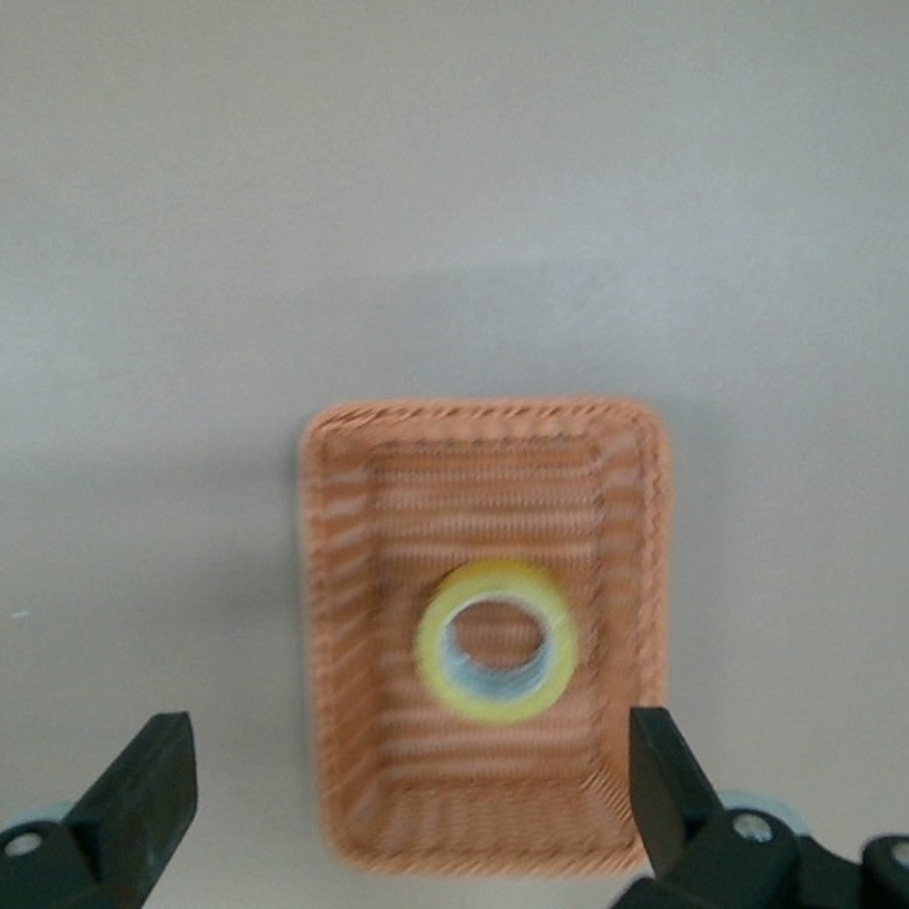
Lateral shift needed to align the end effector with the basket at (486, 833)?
The sideways correction needed to align the end effector with the basket at (486, 833) is 0.033 meters right.

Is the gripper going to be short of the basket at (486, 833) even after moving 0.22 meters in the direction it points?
Yep

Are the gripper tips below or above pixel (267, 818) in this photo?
The gripper tips appear above pixel (267, 818) in the photo.

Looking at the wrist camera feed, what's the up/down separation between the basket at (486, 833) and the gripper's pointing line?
In the wrist view, the vertical jog that puts the tool tip in line with the basket at (486, 833) is 0.267 meters down.

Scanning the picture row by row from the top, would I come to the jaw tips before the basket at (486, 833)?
Yep.

